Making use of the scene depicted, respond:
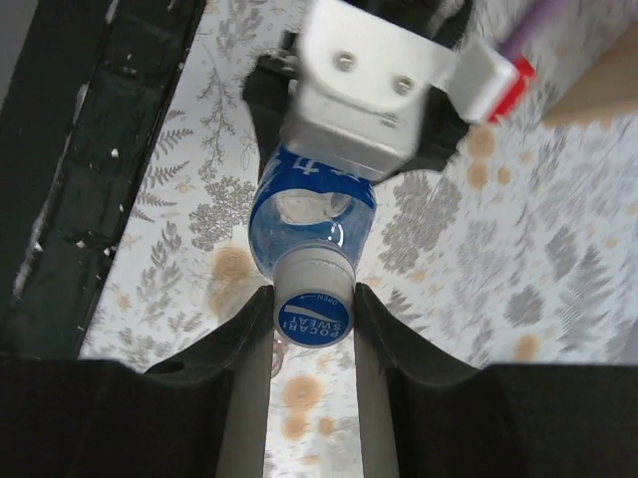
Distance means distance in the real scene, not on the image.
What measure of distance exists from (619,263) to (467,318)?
0.847 feet

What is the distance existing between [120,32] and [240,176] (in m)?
0.169

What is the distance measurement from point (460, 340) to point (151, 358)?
0.368m

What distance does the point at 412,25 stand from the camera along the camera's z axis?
0.150 m

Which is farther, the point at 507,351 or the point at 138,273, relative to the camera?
the point at 507,351

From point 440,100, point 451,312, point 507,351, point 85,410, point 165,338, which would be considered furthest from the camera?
point 507,351

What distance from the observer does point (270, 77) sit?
7.28 inches

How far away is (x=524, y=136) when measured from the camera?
48.4 cm

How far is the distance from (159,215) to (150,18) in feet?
0.605

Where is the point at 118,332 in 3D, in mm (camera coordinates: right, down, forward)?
(-202, 89, 391)

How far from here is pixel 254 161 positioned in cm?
40.3

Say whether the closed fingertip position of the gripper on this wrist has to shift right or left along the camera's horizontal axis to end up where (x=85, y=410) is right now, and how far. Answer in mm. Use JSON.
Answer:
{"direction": "left", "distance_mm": 18}

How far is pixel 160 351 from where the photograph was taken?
0.404m

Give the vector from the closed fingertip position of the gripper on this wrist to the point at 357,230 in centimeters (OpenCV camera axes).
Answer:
(1.8, -2.5, 2.0)

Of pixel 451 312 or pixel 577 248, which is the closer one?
pixel 451 312

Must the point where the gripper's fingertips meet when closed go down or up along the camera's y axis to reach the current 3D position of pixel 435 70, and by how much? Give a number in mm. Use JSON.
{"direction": "up", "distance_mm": 75}

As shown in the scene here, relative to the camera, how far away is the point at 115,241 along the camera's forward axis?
1.248ft

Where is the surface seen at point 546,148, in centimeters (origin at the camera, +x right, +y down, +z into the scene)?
(29.1, -12.1, 49.6)

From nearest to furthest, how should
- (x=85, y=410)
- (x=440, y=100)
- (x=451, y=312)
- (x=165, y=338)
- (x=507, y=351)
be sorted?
(x=85, y=410) < (x=440, y=100) < (x=165, y=338) < (x=451, y=312) < (x=507, y=351)

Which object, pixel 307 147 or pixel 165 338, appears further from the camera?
pixel 165 338

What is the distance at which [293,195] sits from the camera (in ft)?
0.533

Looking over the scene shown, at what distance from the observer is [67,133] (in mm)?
355

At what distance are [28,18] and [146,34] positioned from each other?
94 mm

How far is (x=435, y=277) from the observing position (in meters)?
0.478

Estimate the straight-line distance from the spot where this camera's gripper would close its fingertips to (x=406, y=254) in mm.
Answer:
331

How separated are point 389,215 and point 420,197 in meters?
0.044

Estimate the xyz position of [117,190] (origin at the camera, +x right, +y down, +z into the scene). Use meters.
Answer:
(-0.195, -0.051, 0.376)
